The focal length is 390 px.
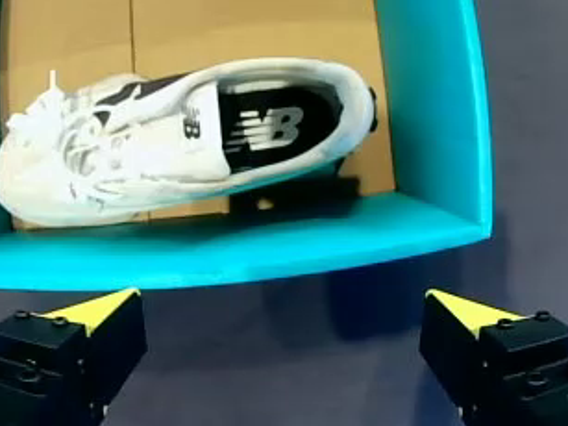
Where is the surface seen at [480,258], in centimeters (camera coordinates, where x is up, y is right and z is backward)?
(-5.1, 19.4, -35.3)

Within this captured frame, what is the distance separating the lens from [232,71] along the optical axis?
0.689 feet

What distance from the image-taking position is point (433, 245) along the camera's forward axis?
0.640 ft

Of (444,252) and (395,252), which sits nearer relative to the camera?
(395,252)

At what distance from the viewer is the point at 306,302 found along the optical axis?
34.5 cm

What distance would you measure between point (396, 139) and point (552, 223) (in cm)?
22.0

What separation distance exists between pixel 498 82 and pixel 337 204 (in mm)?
205

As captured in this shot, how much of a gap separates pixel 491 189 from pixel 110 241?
0.249 meters

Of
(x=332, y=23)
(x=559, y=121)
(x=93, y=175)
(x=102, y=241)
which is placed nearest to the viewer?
(x=93, y=175)

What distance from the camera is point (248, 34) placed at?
29.3 cm

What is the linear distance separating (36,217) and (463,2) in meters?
0.318

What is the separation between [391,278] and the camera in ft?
1.140

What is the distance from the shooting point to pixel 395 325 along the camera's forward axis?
0.357 m

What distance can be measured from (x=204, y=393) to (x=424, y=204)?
10.82 inches

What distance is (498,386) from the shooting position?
0.072 metres

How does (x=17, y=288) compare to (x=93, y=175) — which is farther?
(x=93, y=175)

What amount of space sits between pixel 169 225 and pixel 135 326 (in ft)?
0.662

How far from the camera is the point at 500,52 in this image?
0.318 meters

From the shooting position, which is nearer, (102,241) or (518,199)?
(102,241)

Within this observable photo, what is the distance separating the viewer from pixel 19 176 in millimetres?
234

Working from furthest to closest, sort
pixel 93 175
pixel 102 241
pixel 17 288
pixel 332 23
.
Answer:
pixel 332 23, pixel 102 241, pixel 93 175, pixel 17 288

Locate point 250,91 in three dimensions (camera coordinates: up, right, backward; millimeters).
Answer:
(81, -23, -253)

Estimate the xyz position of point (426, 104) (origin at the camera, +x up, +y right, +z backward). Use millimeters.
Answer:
(70, 96, -241)
